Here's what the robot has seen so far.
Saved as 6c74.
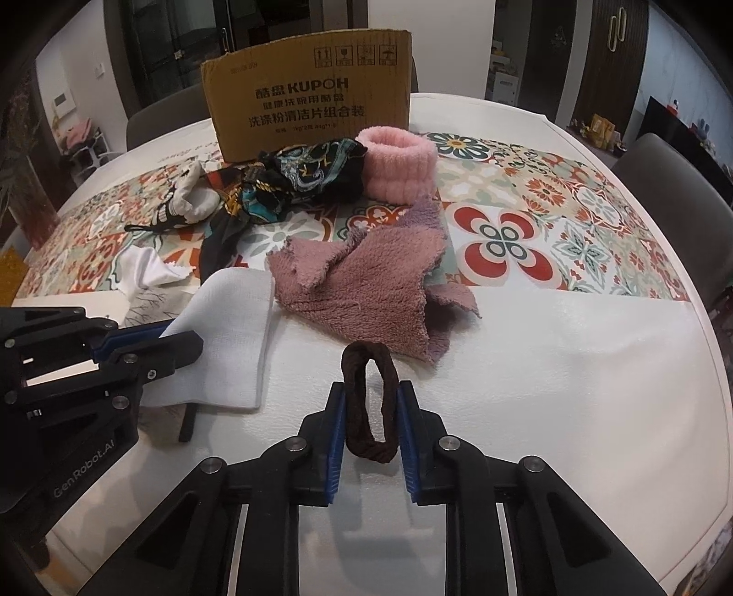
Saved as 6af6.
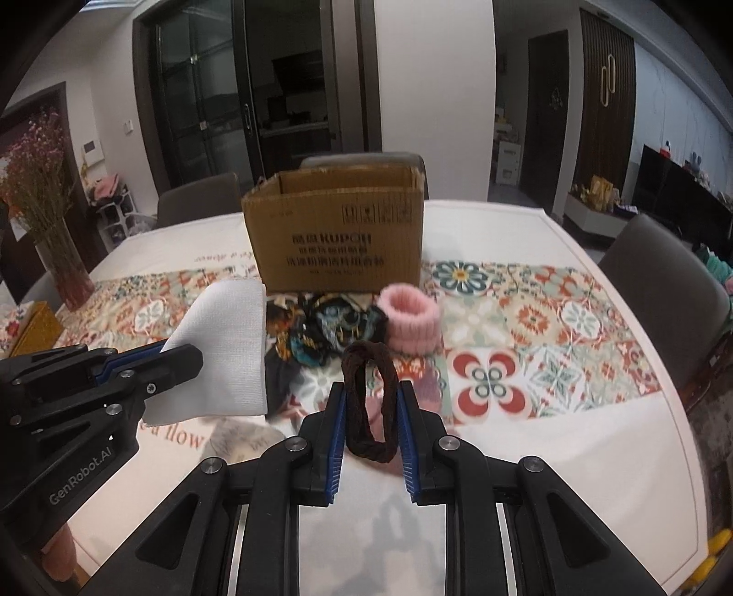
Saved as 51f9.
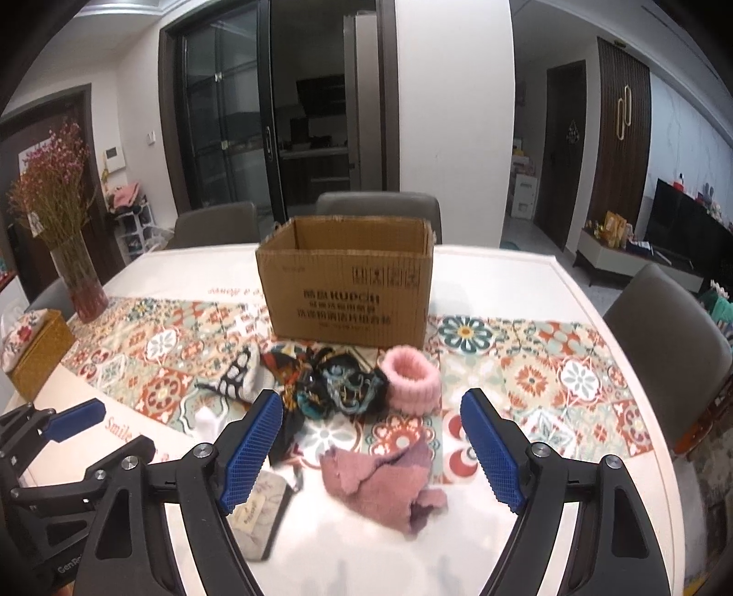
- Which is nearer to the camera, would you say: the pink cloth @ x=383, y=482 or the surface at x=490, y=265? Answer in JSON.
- {"answer": "pink cloth @ x=383, y=482"}
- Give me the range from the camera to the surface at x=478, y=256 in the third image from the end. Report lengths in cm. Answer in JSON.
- {"answer_cm": 19.6}
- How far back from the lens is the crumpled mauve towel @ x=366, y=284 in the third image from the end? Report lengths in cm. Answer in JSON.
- {"answer_cm": 14.6}
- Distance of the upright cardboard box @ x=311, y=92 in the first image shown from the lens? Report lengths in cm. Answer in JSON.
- {"answer_cm": 22.0}
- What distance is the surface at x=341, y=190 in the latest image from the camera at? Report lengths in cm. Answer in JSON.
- {"answer_cm": 323.2}
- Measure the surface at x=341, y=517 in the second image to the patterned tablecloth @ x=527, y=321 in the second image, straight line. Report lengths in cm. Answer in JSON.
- {"answer_cm": 32.5}
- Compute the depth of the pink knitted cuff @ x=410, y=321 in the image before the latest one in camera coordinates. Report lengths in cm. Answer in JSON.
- {"answer_cm": 28.7}
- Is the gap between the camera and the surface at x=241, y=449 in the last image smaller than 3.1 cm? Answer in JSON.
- {"answer": false}
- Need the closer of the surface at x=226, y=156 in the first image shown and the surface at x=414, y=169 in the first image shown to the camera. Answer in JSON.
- {"answer": "surface at x=414, y=169 in the first image shown"}
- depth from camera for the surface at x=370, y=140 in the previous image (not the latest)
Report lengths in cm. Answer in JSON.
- {"answer_cm": 125.4}
